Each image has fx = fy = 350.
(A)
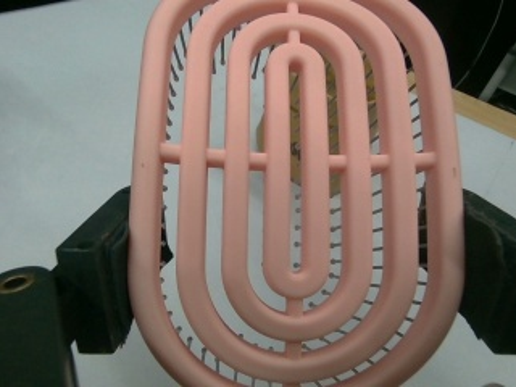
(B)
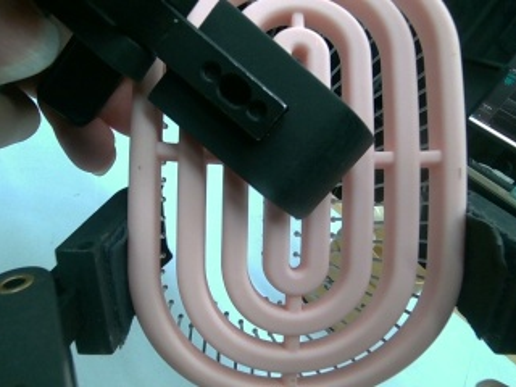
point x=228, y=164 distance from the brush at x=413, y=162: 38 millimeters.
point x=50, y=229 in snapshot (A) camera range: 206 millimeters.
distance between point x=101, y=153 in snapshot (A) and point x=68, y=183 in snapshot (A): 33 millimeters.
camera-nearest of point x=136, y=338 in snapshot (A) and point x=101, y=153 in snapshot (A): Point x=136, y=338 in snapshot (A).
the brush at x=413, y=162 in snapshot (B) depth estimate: 73 millimeters.
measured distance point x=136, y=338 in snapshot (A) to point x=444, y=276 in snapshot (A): 147 millimeters.
